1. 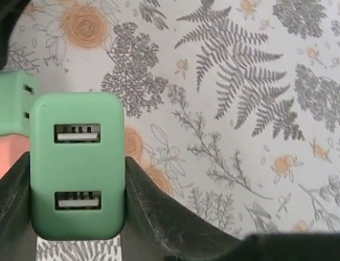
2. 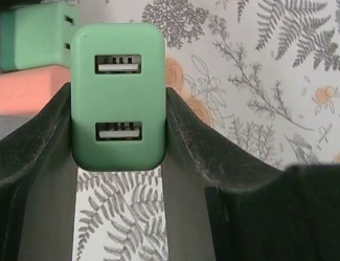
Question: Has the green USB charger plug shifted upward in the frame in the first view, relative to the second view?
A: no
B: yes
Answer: A

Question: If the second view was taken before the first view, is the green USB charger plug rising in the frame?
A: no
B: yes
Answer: A

